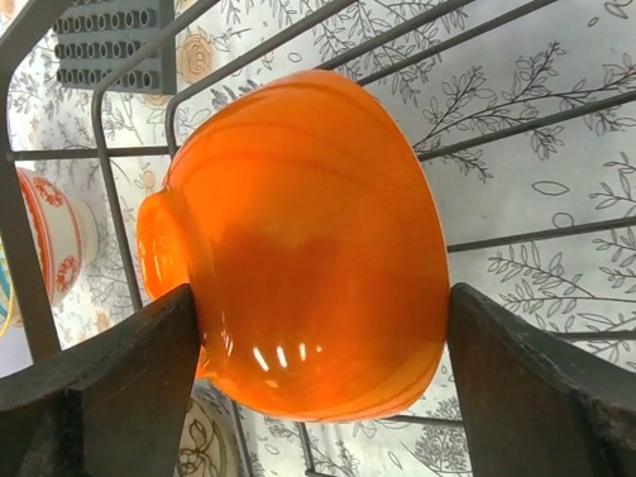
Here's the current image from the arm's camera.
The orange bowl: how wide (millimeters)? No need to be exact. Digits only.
67
